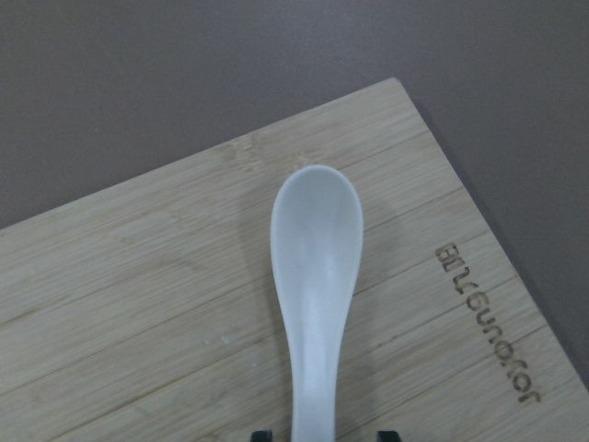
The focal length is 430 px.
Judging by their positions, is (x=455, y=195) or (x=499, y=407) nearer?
(x=499, y=407)

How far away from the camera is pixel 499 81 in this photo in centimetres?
23.0

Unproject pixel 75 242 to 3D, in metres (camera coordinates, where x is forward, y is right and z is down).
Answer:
(0.175, -0.090, 0.008)

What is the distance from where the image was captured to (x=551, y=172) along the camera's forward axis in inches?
8.49

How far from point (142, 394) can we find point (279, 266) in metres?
0.070

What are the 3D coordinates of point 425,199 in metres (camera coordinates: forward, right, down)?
(0.191, 0.058, -0.011)

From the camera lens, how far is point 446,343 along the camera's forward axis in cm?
17.3

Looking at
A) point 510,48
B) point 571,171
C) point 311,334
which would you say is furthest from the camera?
point 510,48

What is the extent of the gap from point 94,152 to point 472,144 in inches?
7.33

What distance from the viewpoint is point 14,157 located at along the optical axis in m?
0.200

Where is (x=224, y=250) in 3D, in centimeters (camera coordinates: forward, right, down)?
(17.8, -2.9, 1.1)

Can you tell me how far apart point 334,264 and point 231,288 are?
0.043 metres

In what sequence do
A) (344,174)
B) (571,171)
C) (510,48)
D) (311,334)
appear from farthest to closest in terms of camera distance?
(510,48)
(571,171)
(344,174)
(311,334)

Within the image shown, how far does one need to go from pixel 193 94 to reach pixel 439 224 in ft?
0.442

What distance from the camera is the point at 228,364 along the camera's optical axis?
16.5cm

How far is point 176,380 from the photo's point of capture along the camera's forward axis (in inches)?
6.36

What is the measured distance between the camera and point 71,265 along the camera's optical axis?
0.564 ft

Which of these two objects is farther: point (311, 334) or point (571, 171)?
point (571, 171)

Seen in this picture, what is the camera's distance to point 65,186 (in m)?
0.197

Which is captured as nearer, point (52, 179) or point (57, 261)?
point (57, 261)

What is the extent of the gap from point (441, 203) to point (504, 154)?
0.181 feet

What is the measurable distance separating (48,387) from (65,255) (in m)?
0.050

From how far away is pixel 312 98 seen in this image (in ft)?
0.719
